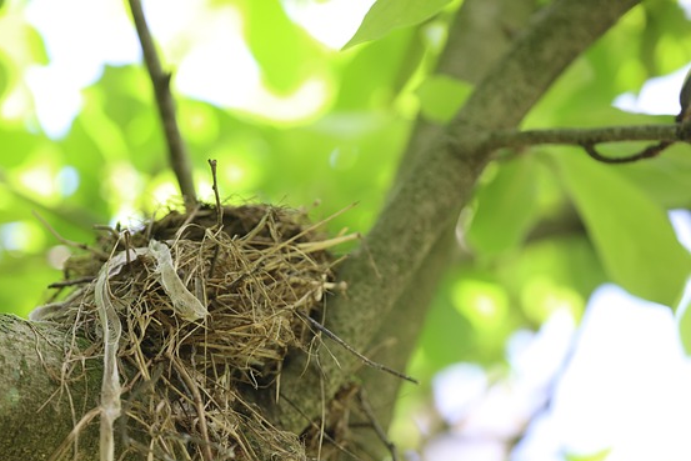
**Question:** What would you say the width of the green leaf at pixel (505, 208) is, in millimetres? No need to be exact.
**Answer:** 35 mm

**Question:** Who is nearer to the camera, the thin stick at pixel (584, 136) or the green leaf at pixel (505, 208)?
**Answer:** the thin stick

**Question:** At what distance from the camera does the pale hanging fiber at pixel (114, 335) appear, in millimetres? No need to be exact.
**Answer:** 526 mm

